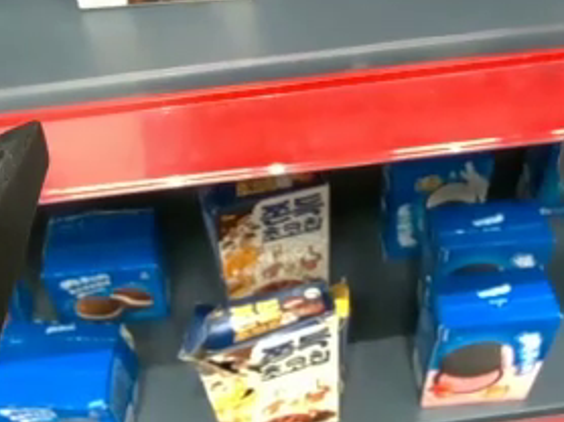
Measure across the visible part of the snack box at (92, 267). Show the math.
Real span ≈ 10.5 cm
Edges: (41, 270), (160, 264)
Span in pixels = √((160 - 41)² + (270 - 264)²) = 119 px
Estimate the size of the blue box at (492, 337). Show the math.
Real span ≈ 10.2 cm
Edges: (415, 343), (554, 333)
Span in pixels = √((554 - 415)² + (343 - 333)²) = 139 px
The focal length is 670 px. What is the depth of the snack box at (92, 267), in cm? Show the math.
Distance = focal length · real span / span in pixels = 670 · 10.5 / 119 = 59.1 cm
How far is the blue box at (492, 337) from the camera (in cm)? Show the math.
Distance = focal length · real span / span in pixels = 670 · 10.2 / 139 = 49.2 cm
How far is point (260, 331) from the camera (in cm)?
45.7
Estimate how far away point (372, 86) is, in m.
0.245
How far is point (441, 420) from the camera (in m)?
0.542
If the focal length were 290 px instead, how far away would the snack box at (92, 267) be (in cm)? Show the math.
Distance = focal length · real span / span in pixels = 290 · 10.5 / 119 = 25.6 cm
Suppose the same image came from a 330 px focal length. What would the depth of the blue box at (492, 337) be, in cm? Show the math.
Distance = focal length · real span / span in pixels = 330 · 10.2 / 139 = 24.2 cm
